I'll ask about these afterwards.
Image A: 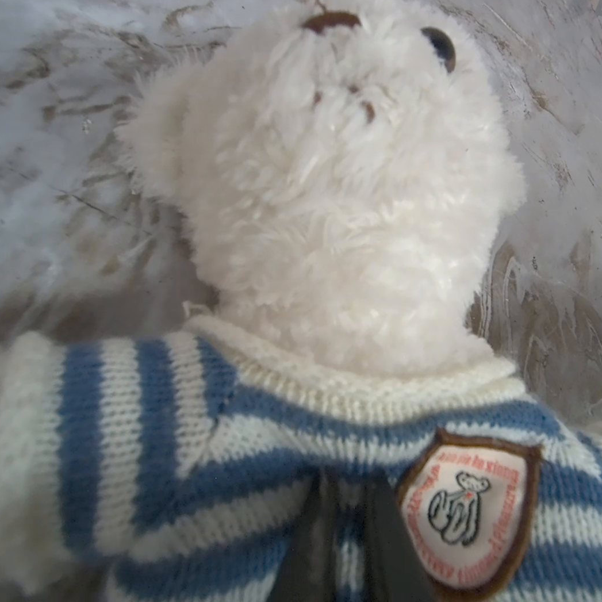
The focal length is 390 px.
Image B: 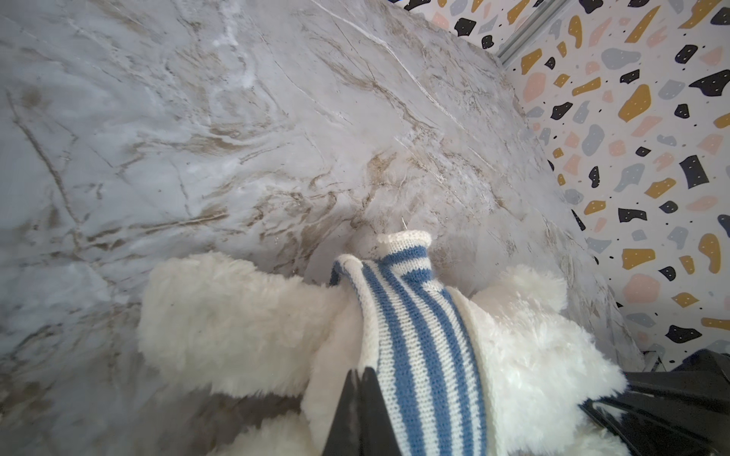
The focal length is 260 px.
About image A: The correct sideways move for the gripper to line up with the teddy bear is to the left.
